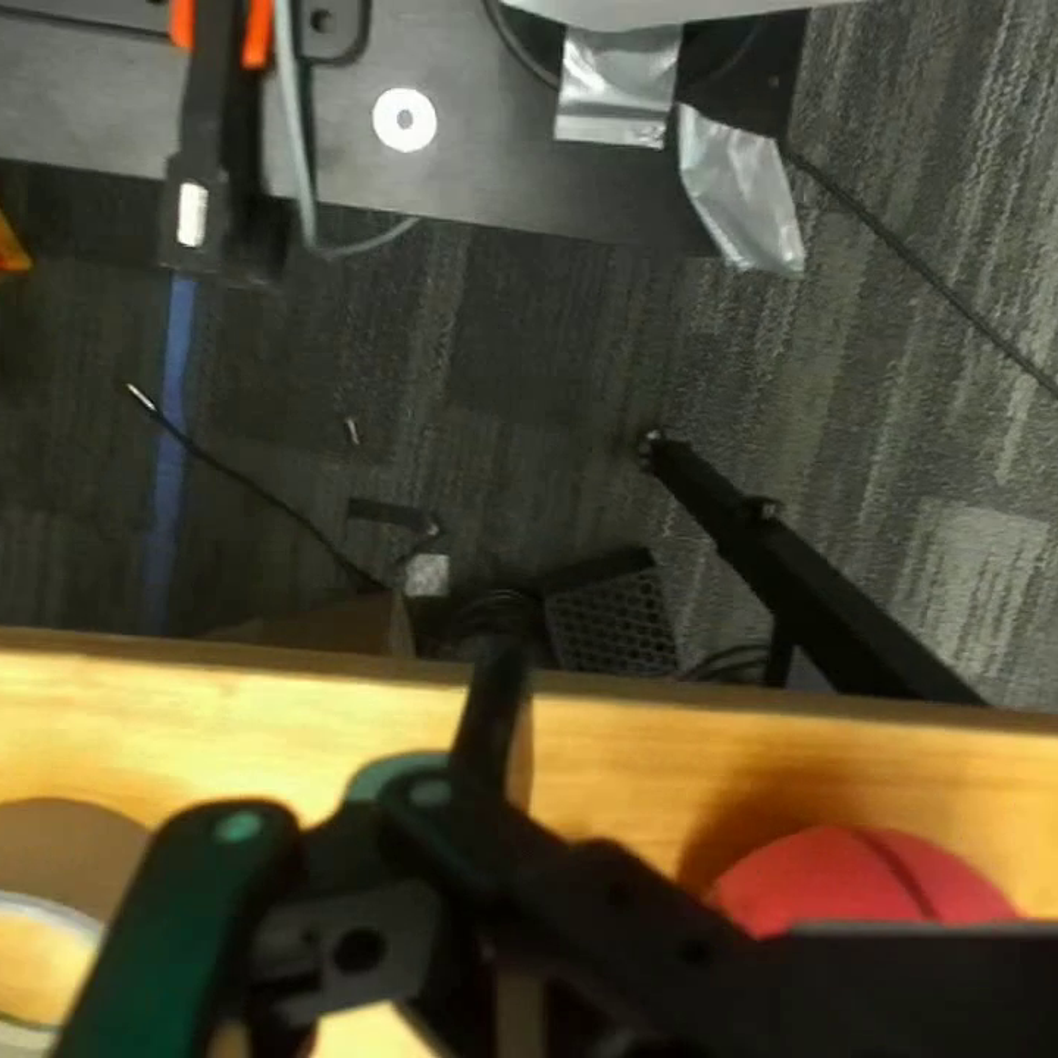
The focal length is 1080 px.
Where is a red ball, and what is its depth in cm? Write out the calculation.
Location: (841, 872)
Edge pixels: (712, 886), (975, 870)
Apparent size = sqrt((975 - 712)^2 + (886 - 870)^2) = 263 px
Real size: about 8.3 cm
Distance = focal length * real size / apparent size = 1080 * 8.3 / 263 = 34.1 cm
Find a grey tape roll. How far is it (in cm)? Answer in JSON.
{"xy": [37, 861], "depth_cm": 30.0}
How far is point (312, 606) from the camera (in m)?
1.247
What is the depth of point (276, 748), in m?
0.336
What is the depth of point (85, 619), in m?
1.223
